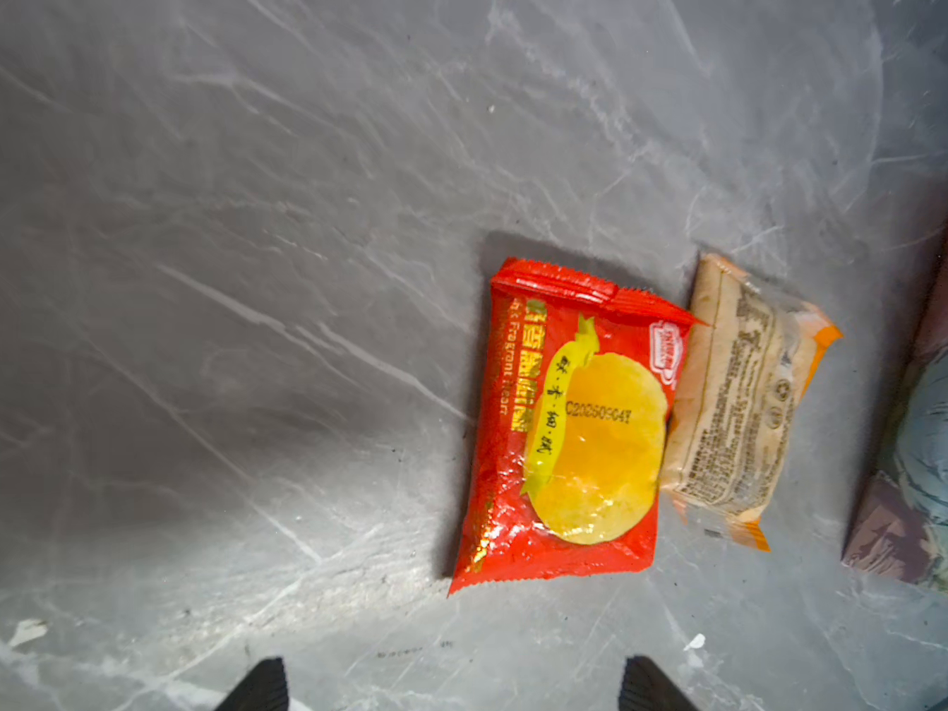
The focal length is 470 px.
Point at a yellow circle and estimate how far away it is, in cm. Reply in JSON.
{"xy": [597, 496], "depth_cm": 16.2}
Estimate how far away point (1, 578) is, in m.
0.115
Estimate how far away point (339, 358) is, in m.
0.139
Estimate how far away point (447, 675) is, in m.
0.170
